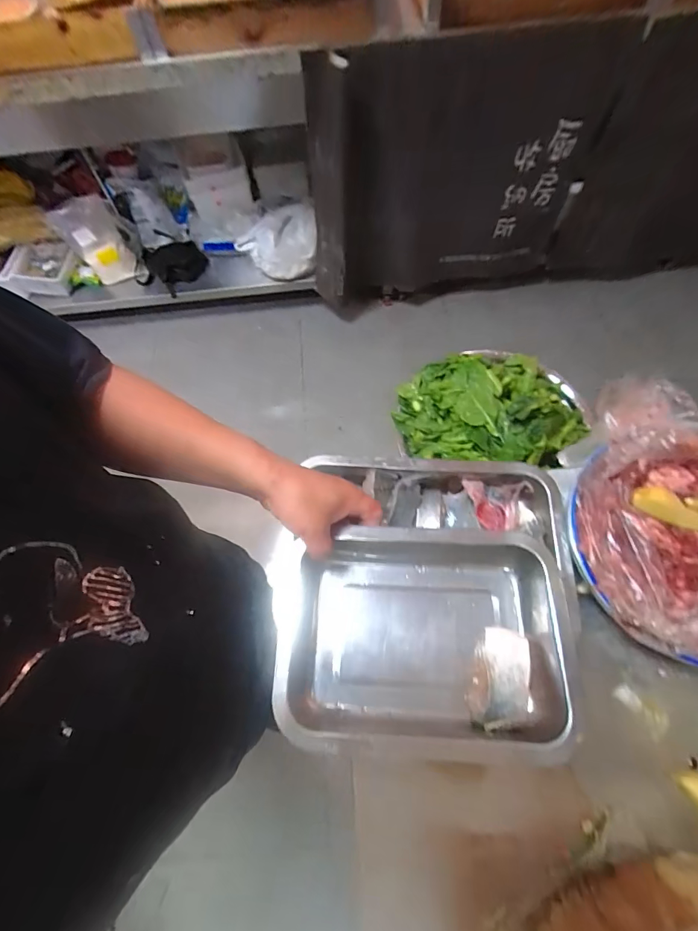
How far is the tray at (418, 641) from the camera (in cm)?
39.3
